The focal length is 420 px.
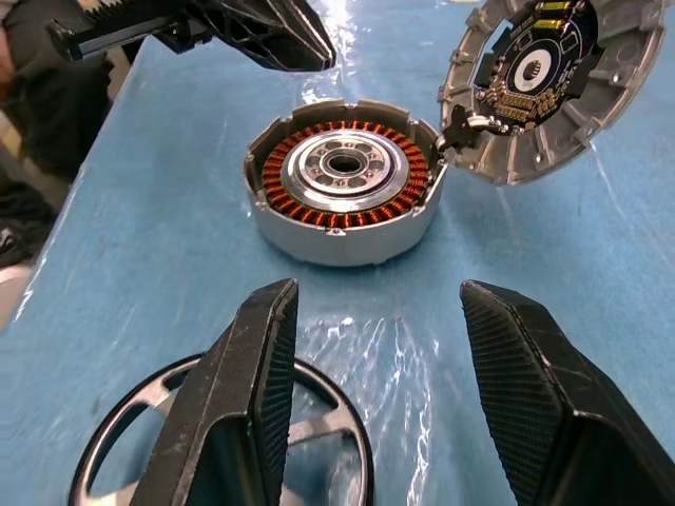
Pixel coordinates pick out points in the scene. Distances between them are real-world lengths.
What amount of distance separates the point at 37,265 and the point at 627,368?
0.268 meters

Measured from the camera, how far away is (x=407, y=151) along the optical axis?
0.202 m

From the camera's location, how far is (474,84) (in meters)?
0.183

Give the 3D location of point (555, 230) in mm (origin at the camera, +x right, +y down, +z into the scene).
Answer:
(109, -12, 202)

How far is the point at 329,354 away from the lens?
0.168 meters

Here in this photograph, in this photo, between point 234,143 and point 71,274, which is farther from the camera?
point 234,143

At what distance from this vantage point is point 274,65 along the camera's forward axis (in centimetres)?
16.1

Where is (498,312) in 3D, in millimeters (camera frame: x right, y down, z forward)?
(33, 12, 83)

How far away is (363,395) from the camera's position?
157 millimetres

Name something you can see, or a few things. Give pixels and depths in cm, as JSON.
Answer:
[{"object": "housing", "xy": [344, 179], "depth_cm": 18.9}, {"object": "rotor", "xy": [156, 394], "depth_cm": 13.1}]

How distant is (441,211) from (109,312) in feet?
0.542

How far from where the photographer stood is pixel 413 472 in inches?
5.54

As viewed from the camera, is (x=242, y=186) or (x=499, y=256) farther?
(x=242, y=186)

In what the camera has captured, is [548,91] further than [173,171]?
No

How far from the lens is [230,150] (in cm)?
25.0

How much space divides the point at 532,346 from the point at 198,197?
0.194 metres

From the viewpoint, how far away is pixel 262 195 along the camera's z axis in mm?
192

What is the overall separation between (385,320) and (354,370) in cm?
2.6
